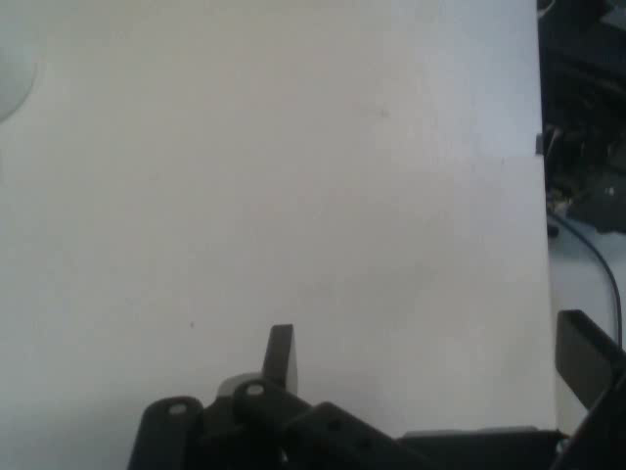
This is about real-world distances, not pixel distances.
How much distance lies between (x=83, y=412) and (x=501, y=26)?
0.359 meters

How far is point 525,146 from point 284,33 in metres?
0.172

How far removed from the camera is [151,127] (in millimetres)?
366

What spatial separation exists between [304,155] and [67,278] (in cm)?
16.3

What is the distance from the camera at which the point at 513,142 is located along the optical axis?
38.9 centimetres

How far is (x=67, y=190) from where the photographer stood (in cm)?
36.1

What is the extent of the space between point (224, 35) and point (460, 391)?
26.9cm

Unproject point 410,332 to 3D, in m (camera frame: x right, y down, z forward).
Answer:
(0.061, 0.062, 0.376)

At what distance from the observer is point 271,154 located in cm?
37.2

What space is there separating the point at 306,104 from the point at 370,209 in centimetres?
7.8

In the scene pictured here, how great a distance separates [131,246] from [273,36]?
15.8 cm

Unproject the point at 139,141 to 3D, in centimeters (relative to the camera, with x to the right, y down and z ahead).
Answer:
(-10.7, -5.7, 36.5)

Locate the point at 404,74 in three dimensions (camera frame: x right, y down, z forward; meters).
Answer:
(0.058, -0.103, 0.382)

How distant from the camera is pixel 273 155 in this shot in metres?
0.372

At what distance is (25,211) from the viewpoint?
1.176 feet

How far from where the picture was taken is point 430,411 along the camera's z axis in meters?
0.375

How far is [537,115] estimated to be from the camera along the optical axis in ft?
1.282

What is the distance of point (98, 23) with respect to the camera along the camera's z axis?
0.366 m
